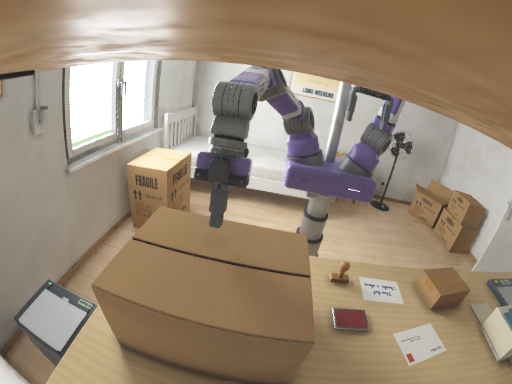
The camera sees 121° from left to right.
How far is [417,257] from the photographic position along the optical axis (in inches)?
88.50

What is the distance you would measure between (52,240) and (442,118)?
4.899 metres

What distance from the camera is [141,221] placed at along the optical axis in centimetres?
206.7

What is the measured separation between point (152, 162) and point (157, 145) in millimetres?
771

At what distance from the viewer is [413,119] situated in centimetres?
302.6

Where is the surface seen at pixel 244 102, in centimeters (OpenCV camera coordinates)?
(-1.9, -14.7, 37.9)

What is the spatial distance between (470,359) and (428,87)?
82.3 cm

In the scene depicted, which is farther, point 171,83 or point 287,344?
point 171,83

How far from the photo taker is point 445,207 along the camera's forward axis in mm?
2849

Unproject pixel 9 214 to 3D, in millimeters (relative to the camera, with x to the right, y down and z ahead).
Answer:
(-1356, 124, 830)

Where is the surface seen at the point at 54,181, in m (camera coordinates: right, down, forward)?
(-1.303, -0.068, 1.183)

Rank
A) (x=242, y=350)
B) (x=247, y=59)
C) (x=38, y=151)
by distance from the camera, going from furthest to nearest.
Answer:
(x=38, y=151) → (x=242, y=350) → (x=247, y=59)

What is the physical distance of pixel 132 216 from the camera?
6.755ft

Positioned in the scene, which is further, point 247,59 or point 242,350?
point 242,350

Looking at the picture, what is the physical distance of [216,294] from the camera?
0.350 meters

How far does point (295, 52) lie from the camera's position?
0.251 feet

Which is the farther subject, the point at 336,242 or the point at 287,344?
the point at 336,242

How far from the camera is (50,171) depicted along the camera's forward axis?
113.4 centimetres

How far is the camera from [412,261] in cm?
217.6

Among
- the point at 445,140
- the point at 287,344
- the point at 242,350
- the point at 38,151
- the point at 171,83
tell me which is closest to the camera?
the point at 287,344

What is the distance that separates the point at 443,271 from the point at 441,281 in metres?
0.071

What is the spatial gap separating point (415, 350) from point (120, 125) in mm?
2382

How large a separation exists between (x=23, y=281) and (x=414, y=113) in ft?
15.379
